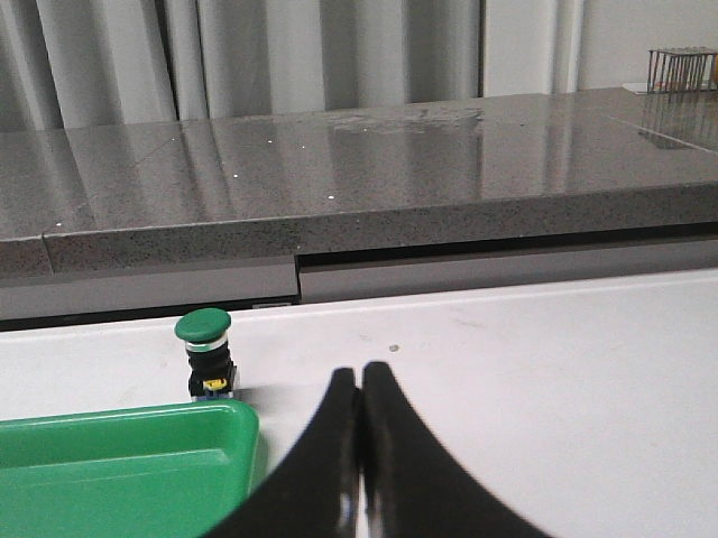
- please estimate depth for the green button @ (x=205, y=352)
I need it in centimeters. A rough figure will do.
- about 38 centimeters
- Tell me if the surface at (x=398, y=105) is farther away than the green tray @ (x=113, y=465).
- yes
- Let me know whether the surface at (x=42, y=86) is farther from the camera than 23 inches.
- yes
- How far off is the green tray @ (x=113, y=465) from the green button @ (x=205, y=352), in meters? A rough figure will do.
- about 0.09 meters
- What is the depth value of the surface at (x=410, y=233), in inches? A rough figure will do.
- about 21 inches
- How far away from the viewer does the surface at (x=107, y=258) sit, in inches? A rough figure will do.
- about 21 inches
